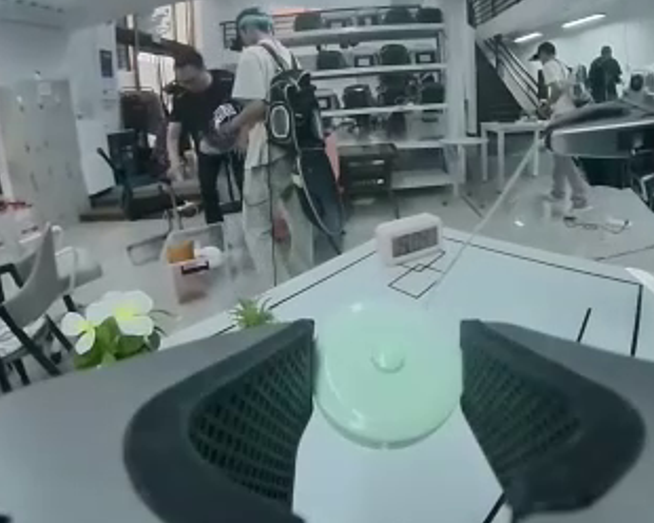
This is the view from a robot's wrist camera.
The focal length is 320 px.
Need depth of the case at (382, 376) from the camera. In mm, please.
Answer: 98
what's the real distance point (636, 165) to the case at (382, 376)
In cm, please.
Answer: 33.1
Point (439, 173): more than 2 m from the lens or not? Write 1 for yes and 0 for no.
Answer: 1
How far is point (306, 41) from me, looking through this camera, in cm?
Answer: 292.1
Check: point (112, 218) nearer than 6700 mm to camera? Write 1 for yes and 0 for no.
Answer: 1
